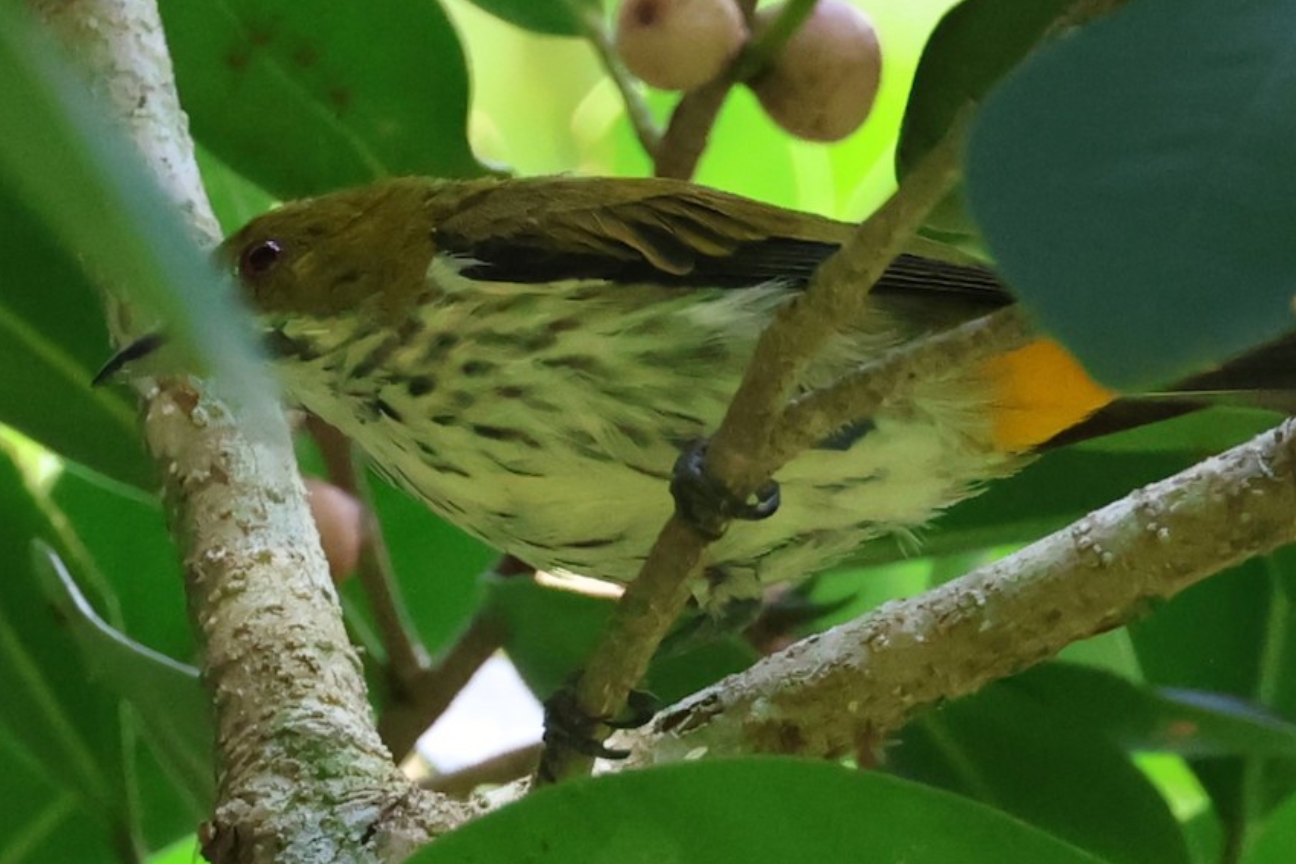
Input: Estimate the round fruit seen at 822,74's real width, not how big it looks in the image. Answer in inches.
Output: 0.8 inches
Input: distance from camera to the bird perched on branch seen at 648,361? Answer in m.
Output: 0.399 meters
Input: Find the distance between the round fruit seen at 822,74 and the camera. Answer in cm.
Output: 41.8 centimeters
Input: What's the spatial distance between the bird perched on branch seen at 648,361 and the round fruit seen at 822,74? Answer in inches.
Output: 2.1 inches
